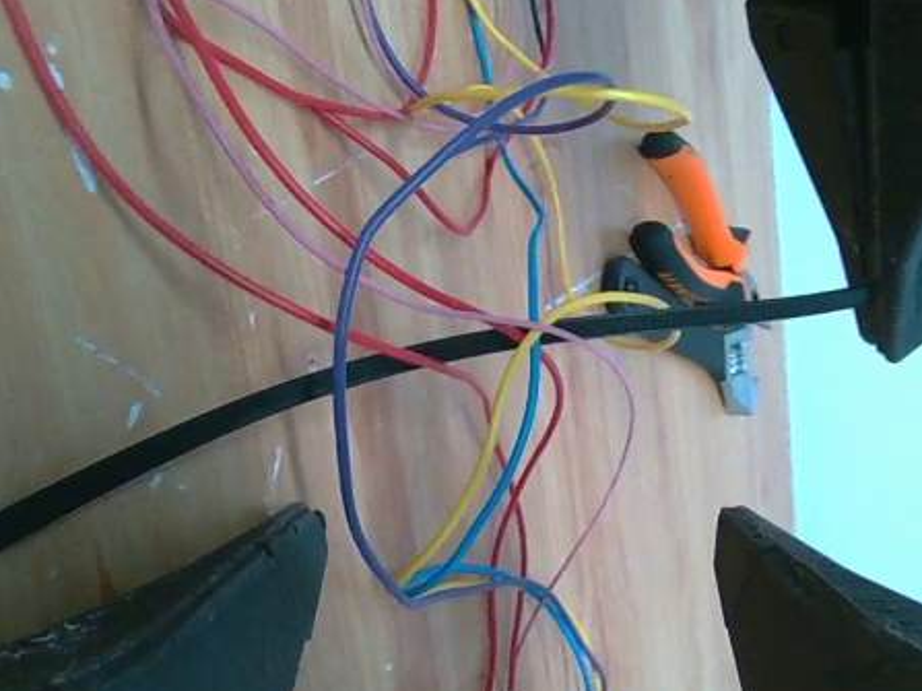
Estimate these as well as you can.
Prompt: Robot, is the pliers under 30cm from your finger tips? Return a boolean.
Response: true

